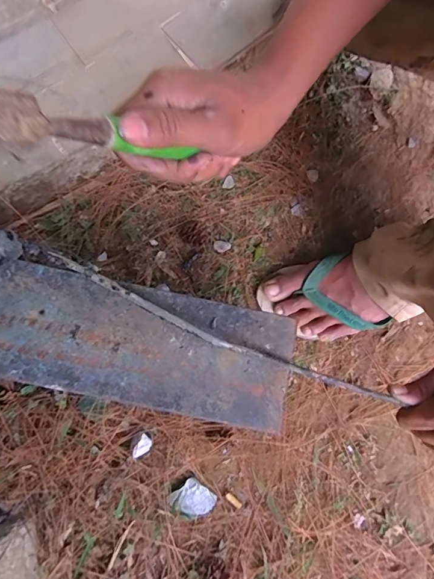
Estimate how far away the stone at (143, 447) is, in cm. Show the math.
Opposite edges: (149, 436), (133, 458)
Actual span ≈ 3.5 cm
Span in pixels = sqrt((149 - 133)^2 + (458 - 436)^2) = 27 px
Focal length ≈ 410 px
Distance from the camera = focal length * actual span / span in pixels = 410 * 3.5 / 27 = 53.1 cm
